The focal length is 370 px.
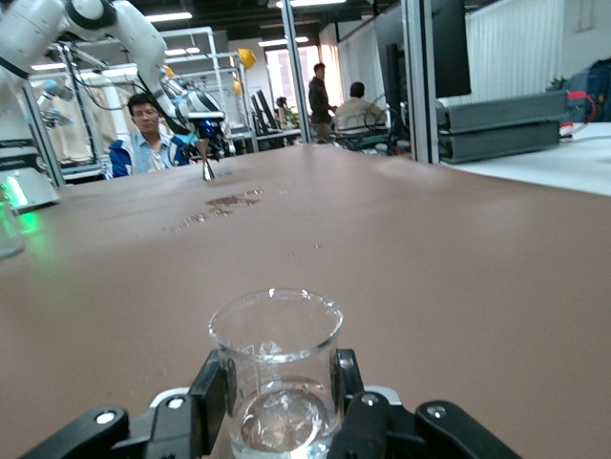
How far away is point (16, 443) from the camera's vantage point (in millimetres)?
191

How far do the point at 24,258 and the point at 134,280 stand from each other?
287 millimetres

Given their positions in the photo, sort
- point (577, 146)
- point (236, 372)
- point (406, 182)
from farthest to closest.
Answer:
1. point (577, 146)
2. point (406, 182)
3. point (236, 372)

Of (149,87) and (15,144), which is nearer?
(15,144)

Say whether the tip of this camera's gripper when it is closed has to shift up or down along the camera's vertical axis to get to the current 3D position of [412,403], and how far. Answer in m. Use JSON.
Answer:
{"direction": "down", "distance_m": 0.023}

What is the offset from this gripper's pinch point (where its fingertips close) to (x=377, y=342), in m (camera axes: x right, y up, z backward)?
(0.053, -0.009, -0.062)

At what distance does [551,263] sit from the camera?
0.289 metres

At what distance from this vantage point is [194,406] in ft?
0.371

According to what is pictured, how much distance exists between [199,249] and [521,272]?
35.3 cm

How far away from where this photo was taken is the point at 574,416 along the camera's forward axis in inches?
6.15

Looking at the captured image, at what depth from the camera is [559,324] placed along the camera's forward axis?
0.215 metres

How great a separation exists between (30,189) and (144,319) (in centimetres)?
98.3

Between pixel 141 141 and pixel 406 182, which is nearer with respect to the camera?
pixel 406 182

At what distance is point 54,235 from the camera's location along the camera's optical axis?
678 millimetres

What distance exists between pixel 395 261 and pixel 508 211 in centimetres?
18.0

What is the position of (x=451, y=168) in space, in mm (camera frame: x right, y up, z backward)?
(269, 117, -694)

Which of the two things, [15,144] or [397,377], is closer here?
[397,377]

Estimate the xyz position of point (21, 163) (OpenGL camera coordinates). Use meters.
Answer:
(-0.793, 0.185, -1.013)

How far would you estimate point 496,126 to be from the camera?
2.602 feet

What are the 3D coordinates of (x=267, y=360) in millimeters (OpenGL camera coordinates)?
(-13, -43, -123)

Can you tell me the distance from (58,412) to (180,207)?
1.868 feet

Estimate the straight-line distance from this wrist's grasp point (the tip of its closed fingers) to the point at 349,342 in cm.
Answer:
7.7

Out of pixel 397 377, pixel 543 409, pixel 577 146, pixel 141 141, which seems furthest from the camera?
pixel 141 141

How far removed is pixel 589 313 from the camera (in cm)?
22.2

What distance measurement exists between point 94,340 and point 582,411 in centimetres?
30.7

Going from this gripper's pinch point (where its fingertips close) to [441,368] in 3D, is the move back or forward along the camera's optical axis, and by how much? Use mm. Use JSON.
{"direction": "forward", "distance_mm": 32}

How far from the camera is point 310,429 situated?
0.131 meters
